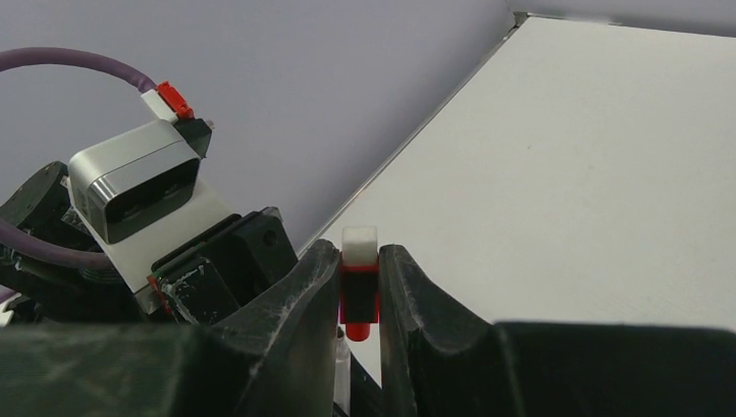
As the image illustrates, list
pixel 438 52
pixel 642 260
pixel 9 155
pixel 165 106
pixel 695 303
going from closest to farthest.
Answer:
1. pixel 165 106
2. pixel 695 303
3. pixel 642 260
4. pixel 9 155
5. pixel 438 52

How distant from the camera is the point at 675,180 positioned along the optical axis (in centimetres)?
47.1

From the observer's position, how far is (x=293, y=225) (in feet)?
2.518

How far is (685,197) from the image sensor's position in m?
0.456

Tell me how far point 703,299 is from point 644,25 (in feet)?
1.412

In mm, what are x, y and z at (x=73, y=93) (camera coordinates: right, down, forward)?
(-354, -139, 522)

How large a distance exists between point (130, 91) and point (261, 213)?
1.441 feet

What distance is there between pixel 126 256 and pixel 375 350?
401 millimetres

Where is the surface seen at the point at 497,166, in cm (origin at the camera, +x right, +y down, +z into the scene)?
(18.2, -5.9, 61.3)

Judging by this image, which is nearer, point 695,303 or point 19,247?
point 19,247

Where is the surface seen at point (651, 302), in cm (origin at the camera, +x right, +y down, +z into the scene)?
(27.1, 8.9, 41.7)

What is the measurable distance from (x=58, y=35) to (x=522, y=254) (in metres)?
0.590

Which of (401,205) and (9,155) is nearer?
(9,155)

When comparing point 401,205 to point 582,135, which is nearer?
point 582,135

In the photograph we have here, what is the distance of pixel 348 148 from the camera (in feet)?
2.501

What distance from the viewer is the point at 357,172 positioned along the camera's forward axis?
795mm

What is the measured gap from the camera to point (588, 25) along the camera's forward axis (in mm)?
680

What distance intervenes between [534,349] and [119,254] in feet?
0.658

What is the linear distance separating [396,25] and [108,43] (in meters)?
0.420

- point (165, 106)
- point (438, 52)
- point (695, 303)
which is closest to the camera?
point (165, 106)

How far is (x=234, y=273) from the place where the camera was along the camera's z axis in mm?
210

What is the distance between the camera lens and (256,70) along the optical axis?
2.054ft

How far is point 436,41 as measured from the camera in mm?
770
